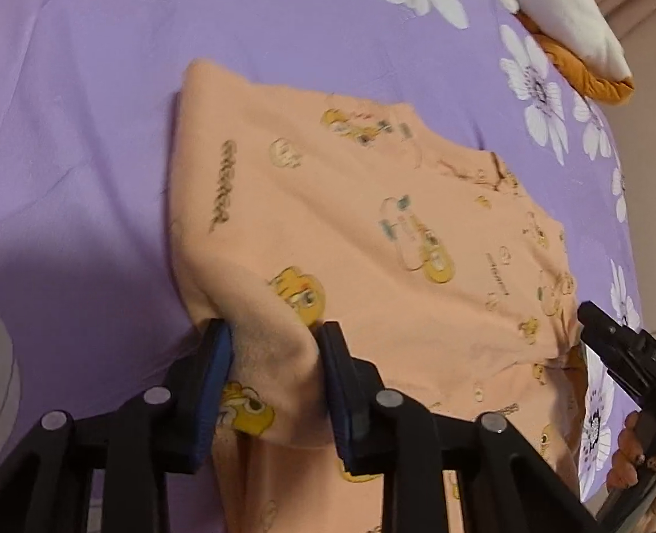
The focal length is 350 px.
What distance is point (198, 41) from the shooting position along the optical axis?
0.492 ft

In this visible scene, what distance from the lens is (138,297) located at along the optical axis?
105mm

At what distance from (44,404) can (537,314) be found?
0.974 feet

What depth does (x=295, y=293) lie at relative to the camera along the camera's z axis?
5.00 inches

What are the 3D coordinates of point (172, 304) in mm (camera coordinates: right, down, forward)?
(-53, 14, 111)

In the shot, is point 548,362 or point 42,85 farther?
point 548,362

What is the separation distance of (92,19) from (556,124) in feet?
2.114

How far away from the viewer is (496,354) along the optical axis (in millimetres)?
191

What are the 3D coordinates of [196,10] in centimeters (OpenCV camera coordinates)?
(-7.3, -15.3, 15.7)

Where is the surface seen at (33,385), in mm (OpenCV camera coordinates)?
(-90, 40, 76)

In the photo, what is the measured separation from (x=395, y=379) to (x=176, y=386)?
0.096m

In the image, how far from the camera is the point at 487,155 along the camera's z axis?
26.4cm

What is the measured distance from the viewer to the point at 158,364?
0.103 meters

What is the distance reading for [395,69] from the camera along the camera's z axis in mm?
247

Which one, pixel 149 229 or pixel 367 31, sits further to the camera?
pixel 367 31

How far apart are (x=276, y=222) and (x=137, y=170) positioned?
0.058 metres

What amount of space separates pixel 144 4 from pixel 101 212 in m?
0.137

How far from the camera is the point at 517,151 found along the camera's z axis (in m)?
0.335

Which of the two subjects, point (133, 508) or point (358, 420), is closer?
point (133, 508)

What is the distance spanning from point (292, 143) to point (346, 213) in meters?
0.039

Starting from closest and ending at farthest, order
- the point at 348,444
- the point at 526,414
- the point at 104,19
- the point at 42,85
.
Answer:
the point at 348,444, the point at 42,85, the point at 104,19, the point at 526,414

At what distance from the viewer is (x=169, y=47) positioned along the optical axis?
13.9 cm

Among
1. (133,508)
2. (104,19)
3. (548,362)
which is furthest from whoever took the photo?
(548,362)
